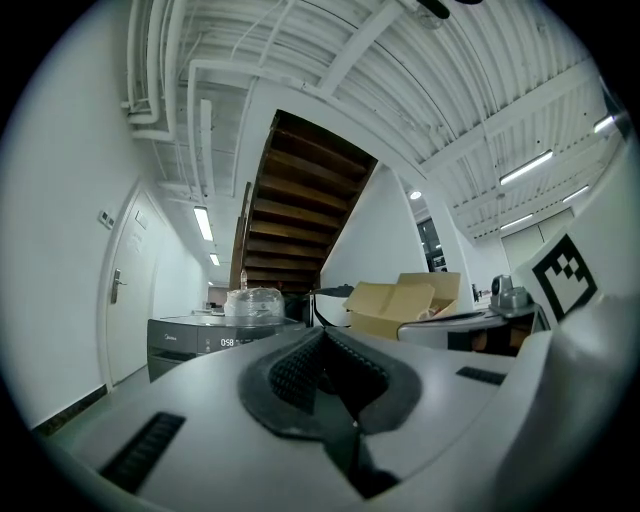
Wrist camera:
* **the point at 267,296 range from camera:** 133.7 centimetres.
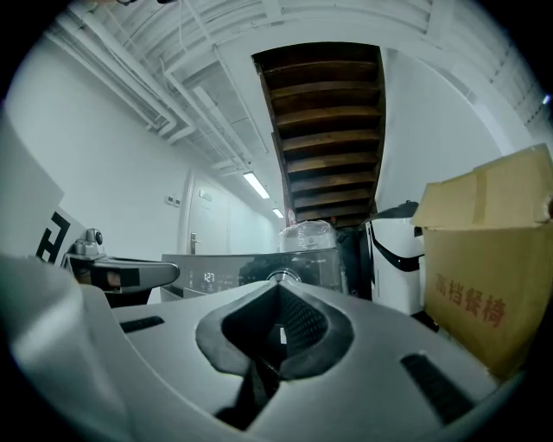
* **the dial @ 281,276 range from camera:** 21.9 centimetres.
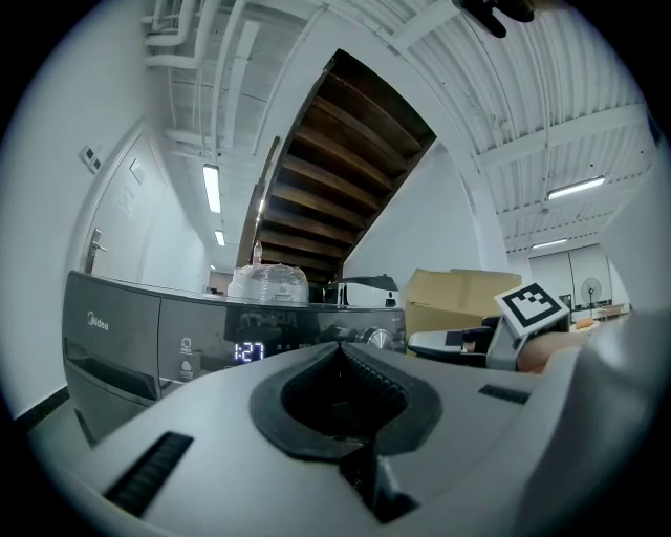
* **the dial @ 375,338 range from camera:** 22.1 centimetres.
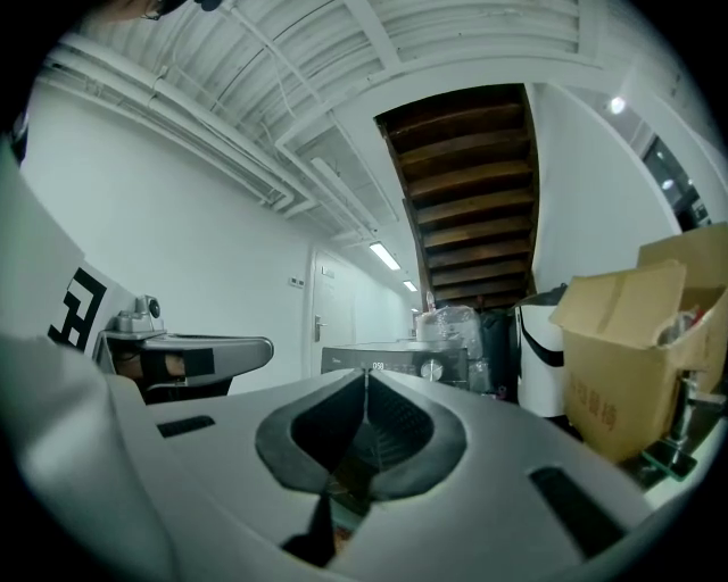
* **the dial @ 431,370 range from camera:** 46.4 centimetres.
